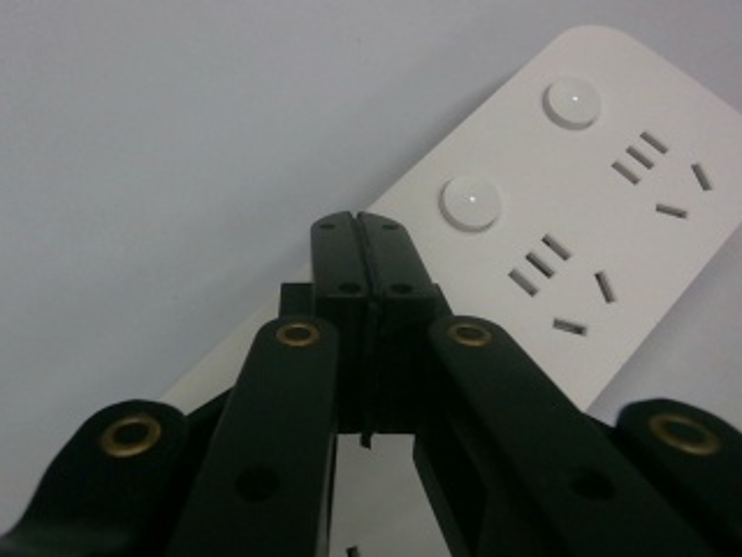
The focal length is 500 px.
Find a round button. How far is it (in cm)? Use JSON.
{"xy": [471, 203], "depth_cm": 12.1}
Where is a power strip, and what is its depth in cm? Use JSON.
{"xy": [615, 210], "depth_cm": 12.3}
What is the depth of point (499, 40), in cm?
17.8
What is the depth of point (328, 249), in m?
0.09
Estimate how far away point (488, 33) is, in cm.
17.9
